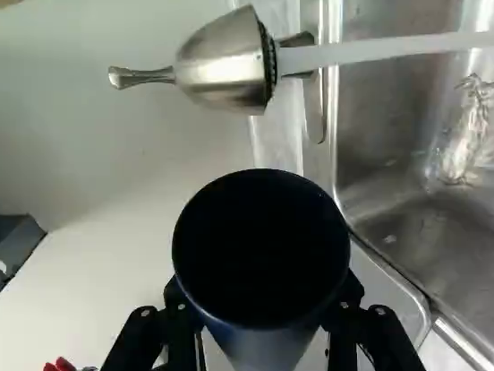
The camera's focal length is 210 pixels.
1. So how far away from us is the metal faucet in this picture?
109 millimetres.
